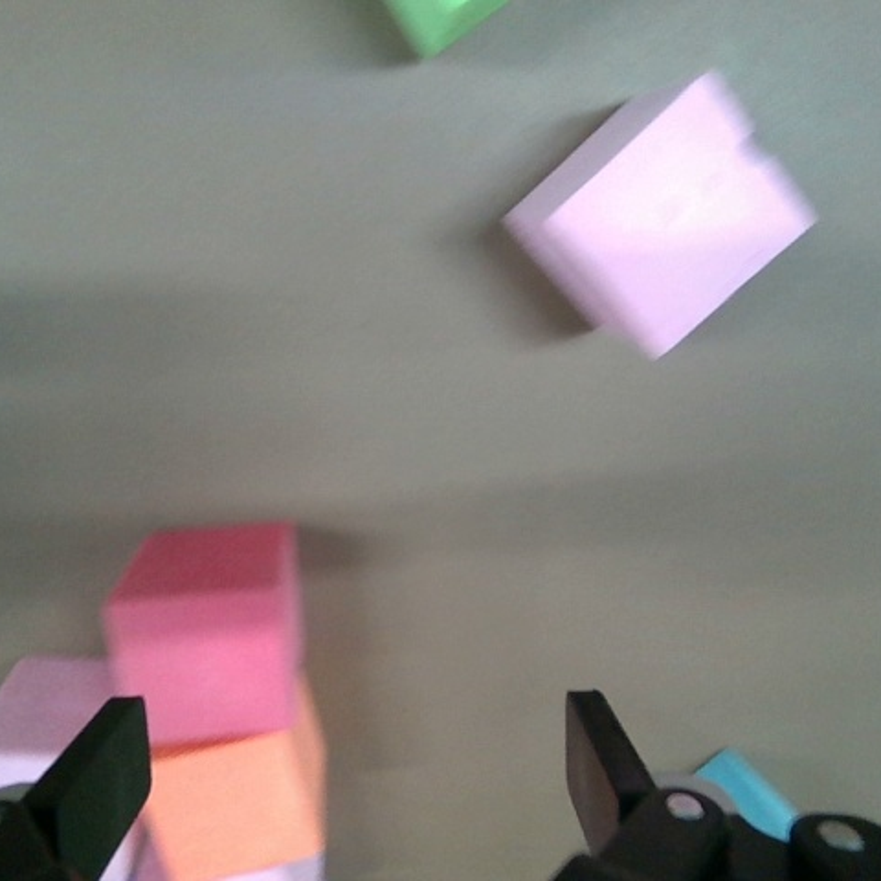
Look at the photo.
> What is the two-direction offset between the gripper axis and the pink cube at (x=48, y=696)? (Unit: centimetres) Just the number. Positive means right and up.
-13.4, -5.8
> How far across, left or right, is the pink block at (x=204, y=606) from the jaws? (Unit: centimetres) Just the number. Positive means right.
-5.7
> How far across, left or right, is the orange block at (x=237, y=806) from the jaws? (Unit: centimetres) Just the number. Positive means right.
-5.1
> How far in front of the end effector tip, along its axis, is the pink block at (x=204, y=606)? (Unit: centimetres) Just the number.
7.7
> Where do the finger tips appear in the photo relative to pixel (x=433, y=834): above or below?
above
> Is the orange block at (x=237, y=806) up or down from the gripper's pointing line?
down
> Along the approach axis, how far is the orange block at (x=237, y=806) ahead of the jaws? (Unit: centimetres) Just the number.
9.1
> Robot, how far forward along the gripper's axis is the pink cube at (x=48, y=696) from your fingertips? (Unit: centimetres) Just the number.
12.0
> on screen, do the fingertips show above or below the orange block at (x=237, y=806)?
above
